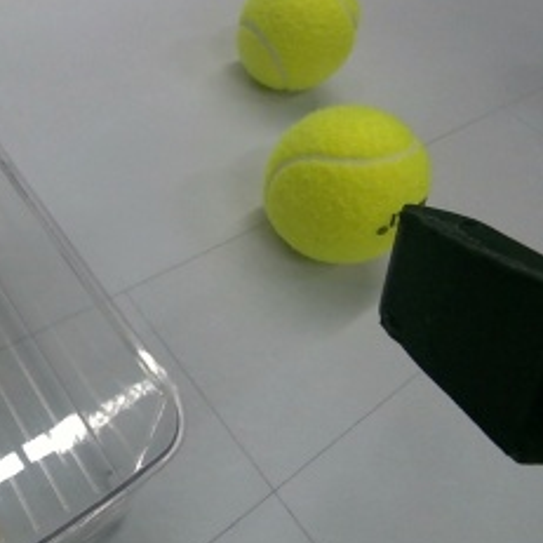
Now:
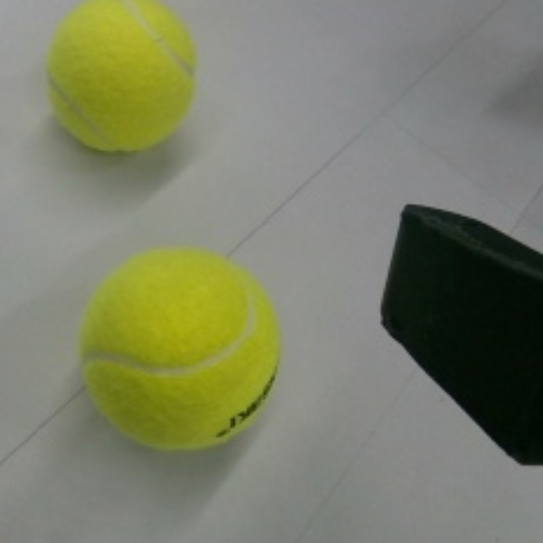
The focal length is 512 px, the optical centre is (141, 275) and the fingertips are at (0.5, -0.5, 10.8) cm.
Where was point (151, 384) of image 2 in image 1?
[337, 172]
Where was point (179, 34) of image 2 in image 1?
out of view
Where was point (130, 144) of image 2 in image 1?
[298, 79]
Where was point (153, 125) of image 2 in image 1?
[322, 59]
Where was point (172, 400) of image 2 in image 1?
[353, 184]
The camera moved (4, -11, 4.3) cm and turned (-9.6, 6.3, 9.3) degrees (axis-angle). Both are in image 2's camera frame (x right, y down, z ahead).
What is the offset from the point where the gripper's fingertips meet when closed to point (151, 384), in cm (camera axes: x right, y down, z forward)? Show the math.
In image 1: (337, 172)
Lens distortion: small
Corrected for the turn = (337, 172) rotated by (9.6, -6.3, -9.3) degrees = (257, 57)
Shift in y = 57 - 384 = -327 px
Pixels from centre = 57 - 275 = -218 px
Depth = (focal length × move down - pixels from centre × move ahead) / shift = (512 × (-11) - (-218) × 4.3) / (-327) = (-5632 - (-937.4)) / (-327) = -4694.6 / (-327) = 14.4 cm
Right of the camera = (x - centre x) × depth / focal length = (151 - 141) × 14.4 / 512 = 0.3 cm
Down from the camera = (y - centre y) × depth / focal length = (384 - 275) × 14.4 / 512 = 3.1 cm
From the fingertips = (right, down, depth) - fingertips = (0.3, 3.1, 14.4) - (0.5, -0.5, 10.8) = (-0.2, 3.6, 3.6) cm
Between the fingers? no
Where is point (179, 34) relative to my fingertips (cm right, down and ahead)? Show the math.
In image 1: out of view, so can't triangulate
Estimated depth ≈ 21.2 cm
Right of the camera = (x - centre x) × depth / focal length = (179 - 141) × 21.2 / 512 = 1.6 cm
Down from the camera = (y - centre y) × depth / focal length = (34 - 275) × 21.2 / 512 = -10.0 cm
From the fingertips = (right, down, depth) - fingertips = (1.6, -10.0, 21.2) - (0.5, -0.5, 10.8) = (1.1, -9.5, 10.4) cm
Between the fingers? no
